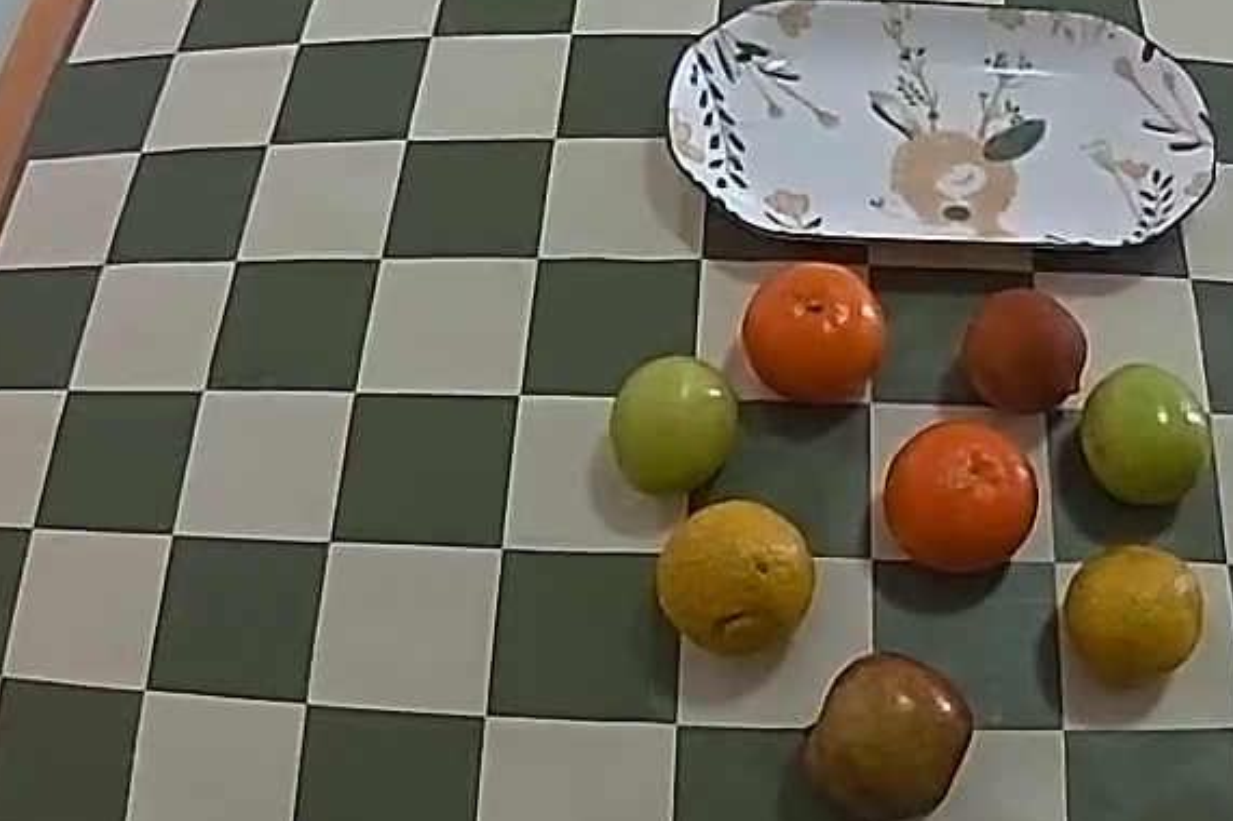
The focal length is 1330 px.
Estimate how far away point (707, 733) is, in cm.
53.6
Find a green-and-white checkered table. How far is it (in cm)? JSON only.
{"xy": [348, 733], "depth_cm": 53.1}
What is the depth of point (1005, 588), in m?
0.564
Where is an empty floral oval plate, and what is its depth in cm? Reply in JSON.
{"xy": [942, 122], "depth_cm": 66.5}
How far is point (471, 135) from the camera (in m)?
0.667
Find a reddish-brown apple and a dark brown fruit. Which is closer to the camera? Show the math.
Reddish-brown apple: at (888, 733), depth: about 47.8 cm
Dark brown fruit: at (1022, 348), depth: about 56.3 cm
Depths: 47.8 < 56.3
Answer: reddish-brown apple
